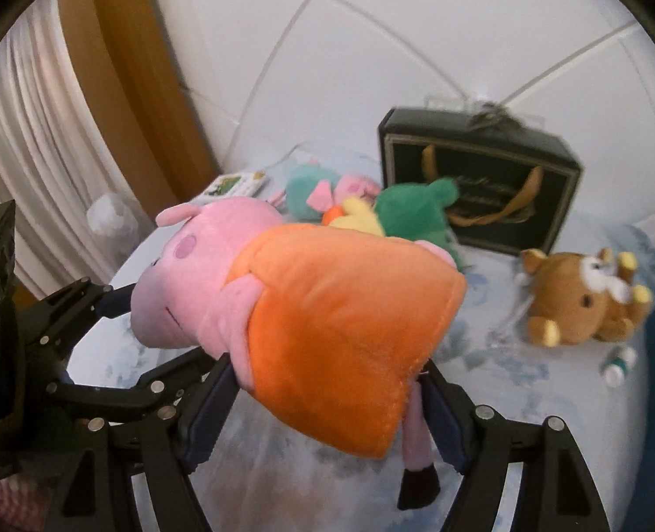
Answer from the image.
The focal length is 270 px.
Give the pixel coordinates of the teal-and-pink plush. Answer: 318,191
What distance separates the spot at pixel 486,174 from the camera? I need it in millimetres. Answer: 275mm
